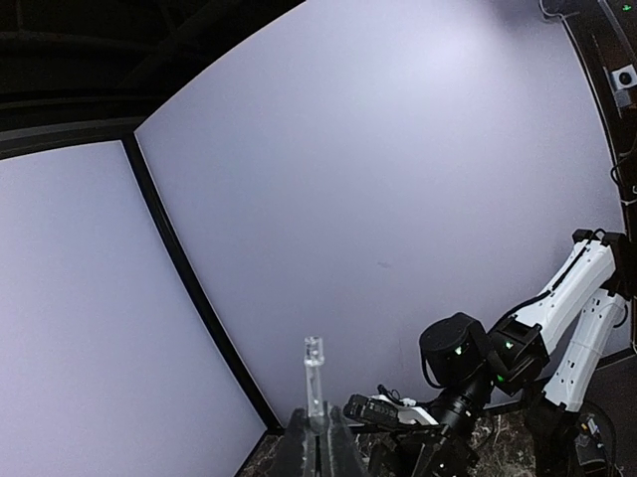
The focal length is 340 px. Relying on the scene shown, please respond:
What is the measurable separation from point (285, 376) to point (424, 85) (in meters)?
0.79

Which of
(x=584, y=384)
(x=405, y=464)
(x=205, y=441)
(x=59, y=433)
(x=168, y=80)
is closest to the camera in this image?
(x=405, y=464)

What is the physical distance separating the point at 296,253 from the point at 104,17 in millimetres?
2907

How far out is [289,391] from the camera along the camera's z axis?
90.7 cm

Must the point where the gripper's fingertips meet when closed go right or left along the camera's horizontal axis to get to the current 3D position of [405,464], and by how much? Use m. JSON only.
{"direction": "right", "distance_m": 0.107}

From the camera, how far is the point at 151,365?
70.5 cm

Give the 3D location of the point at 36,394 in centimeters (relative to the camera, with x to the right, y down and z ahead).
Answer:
(-51.0, 28.8, 44.8)

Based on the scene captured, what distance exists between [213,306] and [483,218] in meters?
0.71

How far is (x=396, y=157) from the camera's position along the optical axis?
1.969ft

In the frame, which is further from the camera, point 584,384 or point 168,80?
point 168,80

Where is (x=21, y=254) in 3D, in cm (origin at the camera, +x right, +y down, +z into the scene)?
(-57.0, 2.9, 50.7)

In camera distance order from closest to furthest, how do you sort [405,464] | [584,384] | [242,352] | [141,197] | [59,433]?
[405,464] → [584,384] → [59,433] → [141,197] → [242,352]

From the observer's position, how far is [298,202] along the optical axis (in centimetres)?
70.6

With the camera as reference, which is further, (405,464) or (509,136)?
(509,136)

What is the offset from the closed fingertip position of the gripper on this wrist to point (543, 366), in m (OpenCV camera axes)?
(0.286, 0.102, 0.240)

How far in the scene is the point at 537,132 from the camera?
0.48 meters

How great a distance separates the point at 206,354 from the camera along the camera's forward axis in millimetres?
862

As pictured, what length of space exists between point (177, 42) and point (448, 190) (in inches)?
105.90

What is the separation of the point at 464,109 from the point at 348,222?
0.31 meters

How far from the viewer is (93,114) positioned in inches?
104.08

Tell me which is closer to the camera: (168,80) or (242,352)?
(242,352)

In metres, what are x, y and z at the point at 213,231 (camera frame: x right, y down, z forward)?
(-0.237, -0.022, 0.818)

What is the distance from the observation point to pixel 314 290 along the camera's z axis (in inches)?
30.03

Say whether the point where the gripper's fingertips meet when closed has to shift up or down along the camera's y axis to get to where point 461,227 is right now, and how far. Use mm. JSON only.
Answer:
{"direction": "up", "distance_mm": 78}

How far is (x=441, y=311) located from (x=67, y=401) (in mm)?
782

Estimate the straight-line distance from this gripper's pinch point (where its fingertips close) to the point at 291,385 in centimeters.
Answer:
87.7

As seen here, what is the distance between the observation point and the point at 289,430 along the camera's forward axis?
0.252 ft
